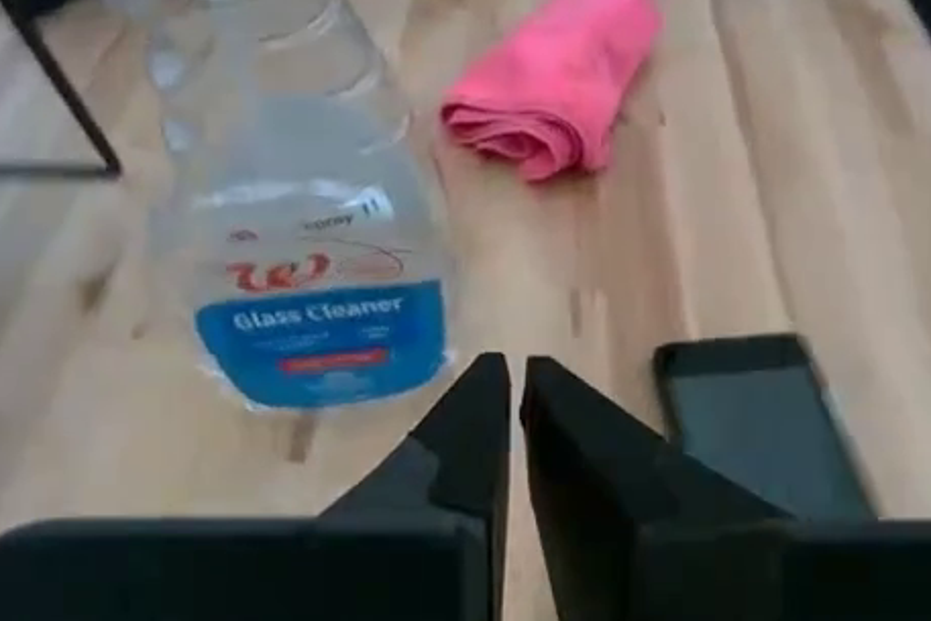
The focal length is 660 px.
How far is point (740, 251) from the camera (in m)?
0.37
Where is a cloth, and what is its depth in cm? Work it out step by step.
Position in the image: (555, 72)
Edges: (495, 46), (624, 98)
Apparent size = √((624 − 495)² + (98 − 46)²) = 139 px
Physical size ≈ 8.7 cm
Depth = focal length × physical size / apparent size = 660 × 8.7 / 139 = 41.3 cm
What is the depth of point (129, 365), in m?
0.34
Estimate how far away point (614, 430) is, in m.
0.08
